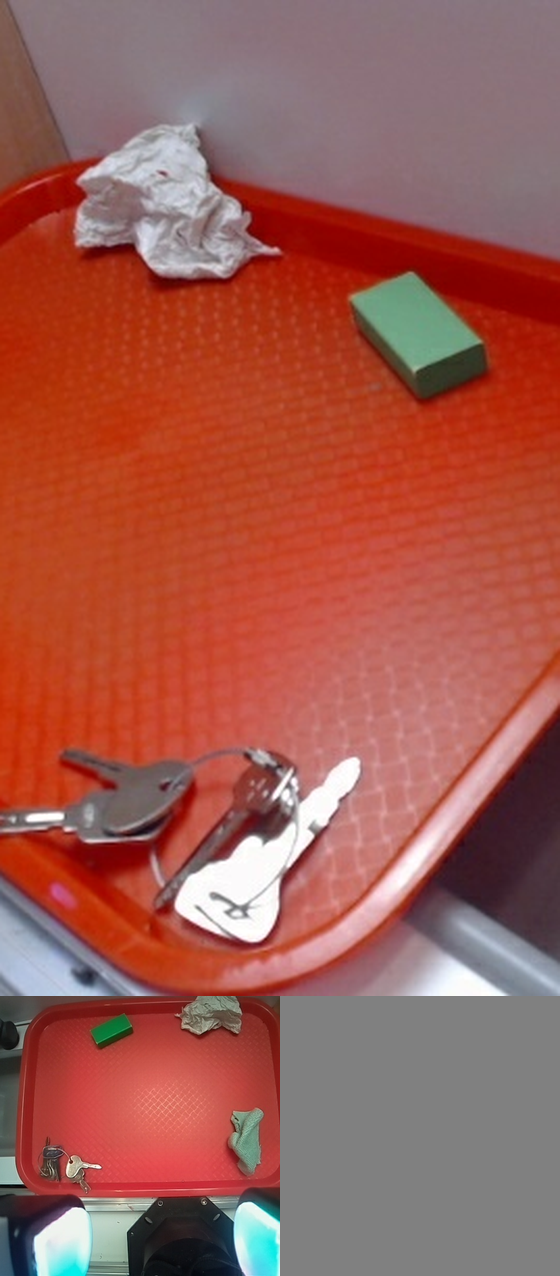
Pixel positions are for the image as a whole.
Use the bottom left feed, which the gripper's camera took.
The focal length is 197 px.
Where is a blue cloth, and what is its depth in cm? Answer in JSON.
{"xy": [246, 1139], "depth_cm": 28.8}
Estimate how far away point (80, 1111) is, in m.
0.318
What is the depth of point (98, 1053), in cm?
32.8
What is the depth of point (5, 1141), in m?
0.334
